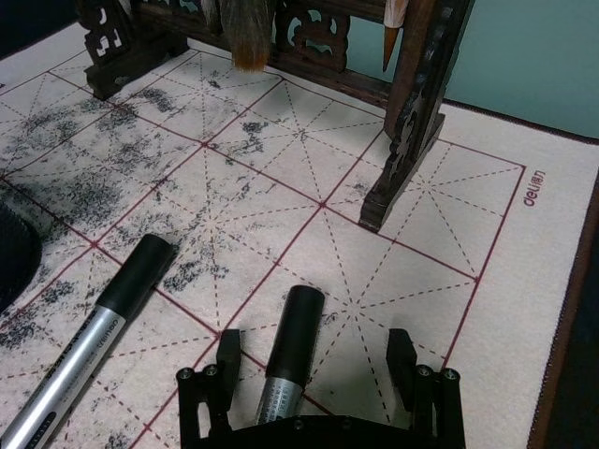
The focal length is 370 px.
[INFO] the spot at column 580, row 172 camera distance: 238 millimetres
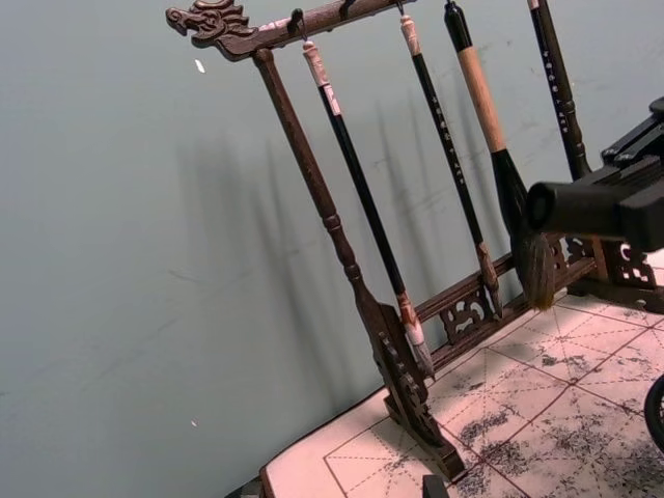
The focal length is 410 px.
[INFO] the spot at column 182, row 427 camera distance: 449 millimetres
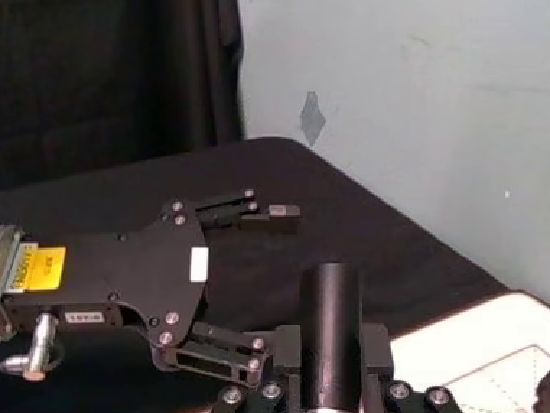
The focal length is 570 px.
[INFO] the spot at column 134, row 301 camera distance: 279 millimetres
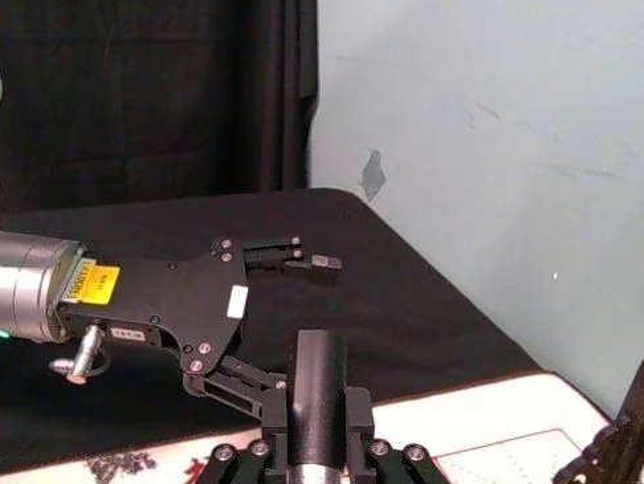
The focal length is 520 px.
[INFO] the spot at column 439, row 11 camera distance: 522 millimetres
